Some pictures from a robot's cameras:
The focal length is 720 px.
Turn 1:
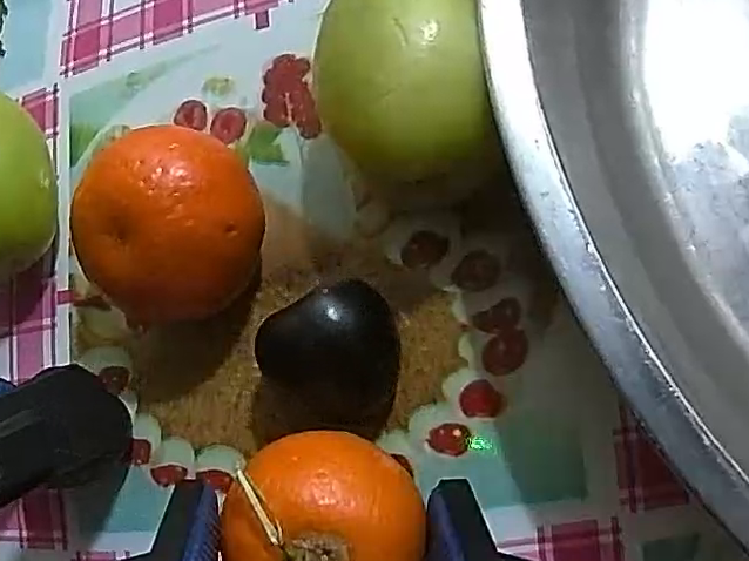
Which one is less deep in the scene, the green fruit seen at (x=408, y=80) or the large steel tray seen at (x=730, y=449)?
large steel tray
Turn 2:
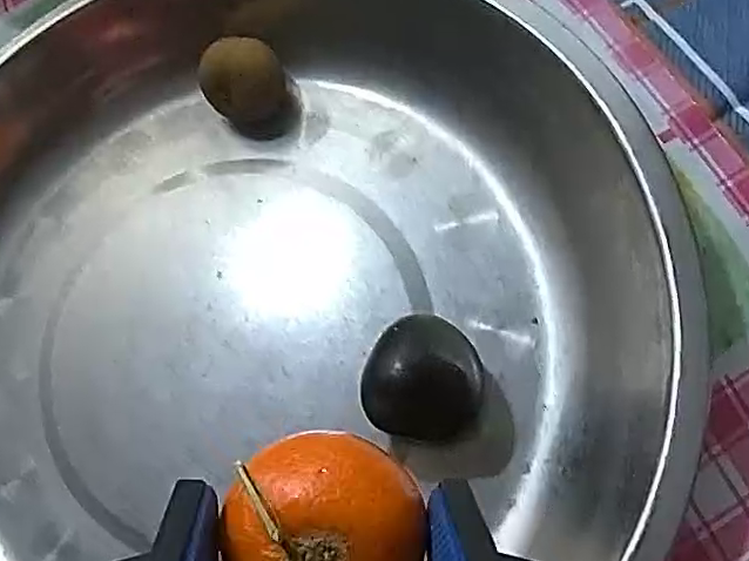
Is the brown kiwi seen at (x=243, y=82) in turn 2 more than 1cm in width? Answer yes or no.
yes
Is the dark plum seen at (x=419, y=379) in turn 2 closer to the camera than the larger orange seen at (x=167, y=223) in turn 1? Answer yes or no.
no
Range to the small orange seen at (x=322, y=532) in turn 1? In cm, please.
11.0
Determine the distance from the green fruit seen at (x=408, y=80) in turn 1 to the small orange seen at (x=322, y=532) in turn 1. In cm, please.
7.4
